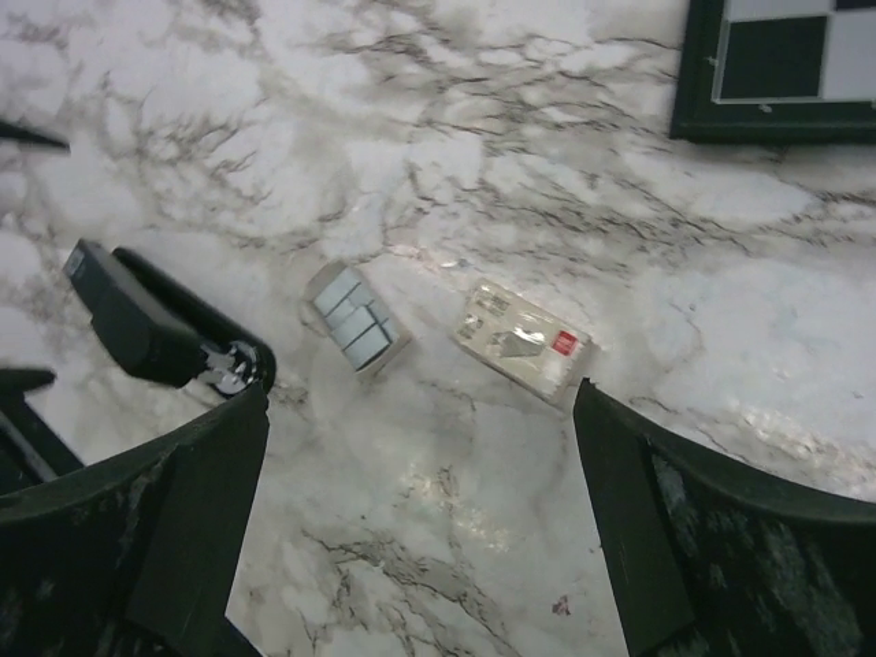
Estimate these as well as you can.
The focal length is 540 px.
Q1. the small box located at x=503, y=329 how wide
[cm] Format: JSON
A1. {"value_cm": 3.1}

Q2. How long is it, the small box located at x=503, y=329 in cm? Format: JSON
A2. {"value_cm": 5.4}

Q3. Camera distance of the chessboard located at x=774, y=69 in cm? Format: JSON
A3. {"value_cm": 20.5}

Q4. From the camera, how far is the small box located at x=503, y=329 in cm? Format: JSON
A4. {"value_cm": 22.9}

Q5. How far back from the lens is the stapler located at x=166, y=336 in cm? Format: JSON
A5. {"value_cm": 23.5}

